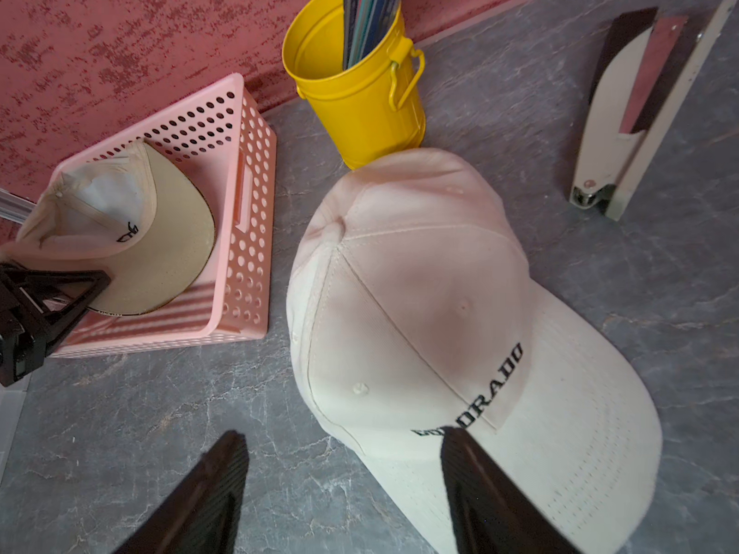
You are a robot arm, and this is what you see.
(1) Does this frame include the basket cap?
Solution: Yes
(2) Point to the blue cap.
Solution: No blue cap in this image
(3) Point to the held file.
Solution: No held file in this image
